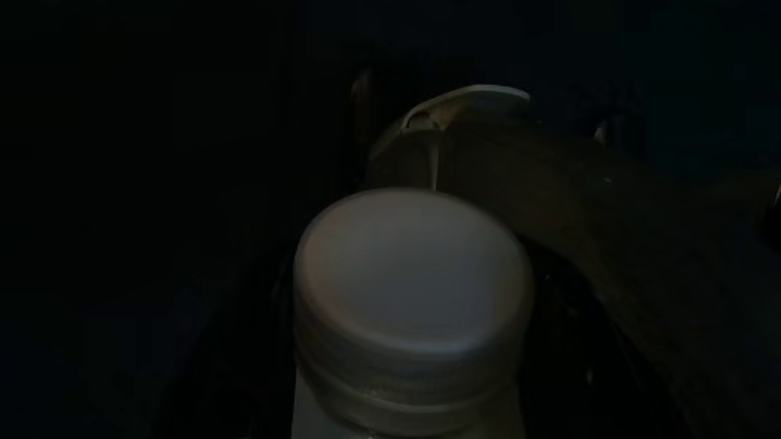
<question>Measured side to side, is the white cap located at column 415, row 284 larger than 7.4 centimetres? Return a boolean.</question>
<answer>false</answer>
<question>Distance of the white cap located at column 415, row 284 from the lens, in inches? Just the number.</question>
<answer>3.3</answer>
